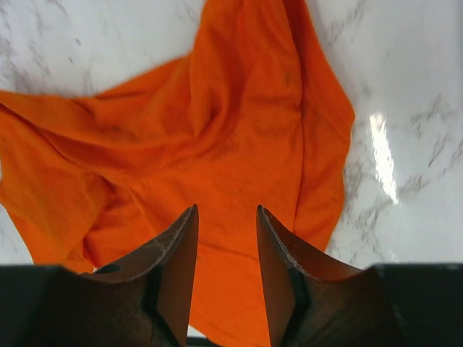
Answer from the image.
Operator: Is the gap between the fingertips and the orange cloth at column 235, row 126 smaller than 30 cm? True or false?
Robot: true
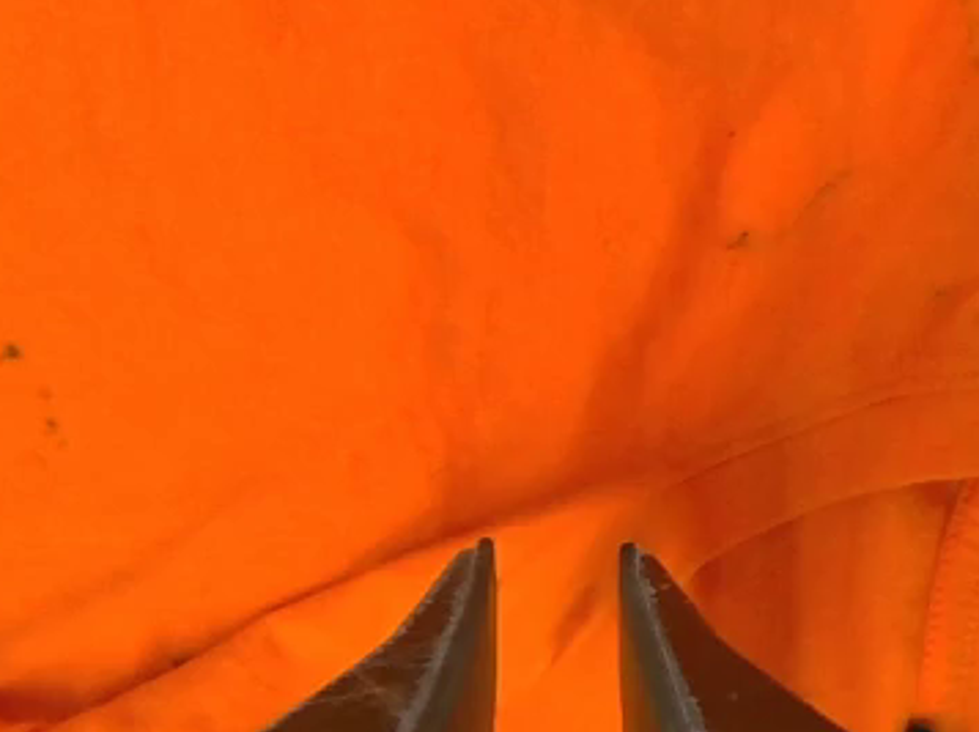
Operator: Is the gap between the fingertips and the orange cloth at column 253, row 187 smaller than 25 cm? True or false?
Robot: true
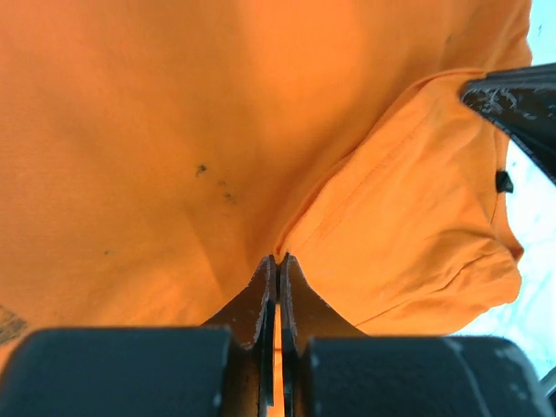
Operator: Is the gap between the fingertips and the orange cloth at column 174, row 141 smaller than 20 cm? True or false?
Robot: true
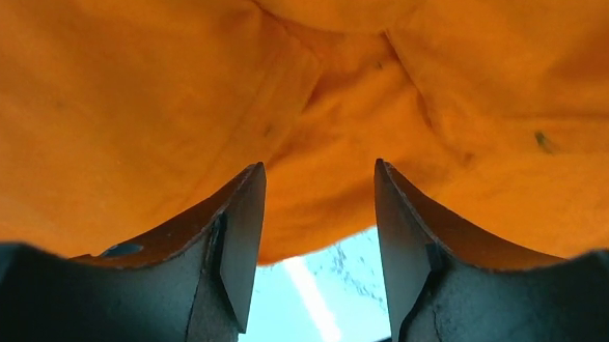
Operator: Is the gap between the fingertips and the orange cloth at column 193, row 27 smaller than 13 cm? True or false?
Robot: true
